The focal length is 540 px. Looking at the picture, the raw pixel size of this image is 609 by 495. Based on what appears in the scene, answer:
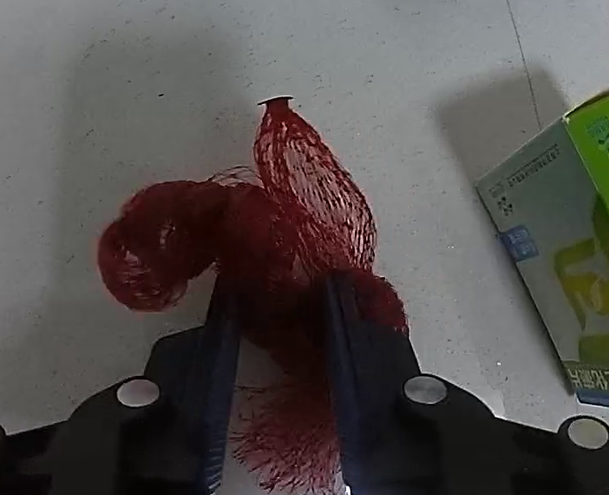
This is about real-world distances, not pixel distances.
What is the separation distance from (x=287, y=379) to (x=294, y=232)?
3.8cm

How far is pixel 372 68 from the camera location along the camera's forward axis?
0.480 ft

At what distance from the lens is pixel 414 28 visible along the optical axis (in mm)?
150

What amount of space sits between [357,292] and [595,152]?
2.31 inches

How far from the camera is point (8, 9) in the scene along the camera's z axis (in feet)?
0.439

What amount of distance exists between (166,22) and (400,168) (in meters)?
0.078

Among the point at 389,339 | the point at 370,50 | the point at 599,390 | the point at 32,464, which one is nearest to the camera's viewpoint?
the point at 32,464

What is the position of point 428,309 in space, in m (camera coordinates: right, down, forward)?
(0.033, 0.017, 0.139)

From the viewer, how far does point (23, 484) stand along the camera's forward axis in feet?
0.218

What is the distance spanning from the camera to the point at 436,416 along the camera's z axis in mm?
76

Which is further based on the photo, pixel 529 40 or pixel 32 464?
pixel 529 40

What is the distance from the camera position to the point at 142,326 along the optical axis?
129 millimetres

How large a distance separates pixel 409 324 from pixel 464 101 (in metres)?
0.067

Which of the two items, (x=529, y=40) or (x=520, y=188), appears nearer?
(x=520, y=188)

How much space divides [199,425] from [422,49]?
123mm

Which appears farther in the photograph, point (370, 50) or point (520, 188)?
point (370, 50)

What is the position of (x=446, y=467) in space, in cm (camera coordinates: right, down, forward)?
(1.9, 3.0, 6.7)

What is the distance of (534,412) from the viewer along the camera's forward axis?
0.456 ft

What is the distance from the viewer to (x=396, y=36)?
0.488 ft

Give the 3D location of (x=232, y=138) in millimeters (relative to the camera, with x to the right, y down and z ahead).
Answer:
(-19, -29, 138)

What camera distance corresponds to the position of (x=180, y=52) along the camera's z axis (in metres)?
0.139

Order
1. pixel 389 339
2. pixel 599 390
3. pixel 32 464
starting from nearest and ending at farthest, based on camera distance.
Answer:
pixel 32 464
pixel 389 339
pixel 599 390

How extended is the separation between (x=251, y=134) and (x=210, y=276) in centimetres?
3.9
